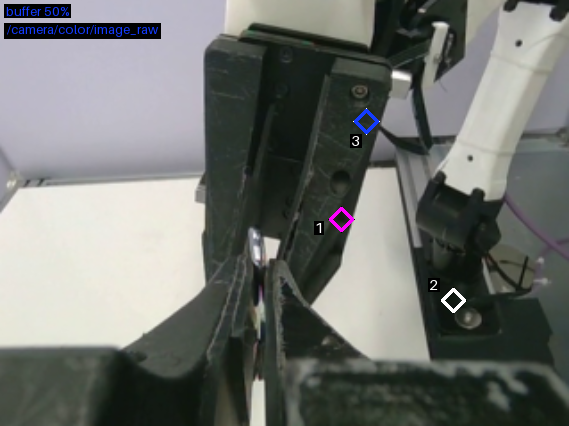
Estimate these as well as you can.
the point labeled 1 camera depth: 19.4cm
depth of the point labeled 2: 58.9cm
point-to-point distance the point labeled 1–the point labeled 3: 4.0cm
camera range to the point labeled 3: 17.8cm
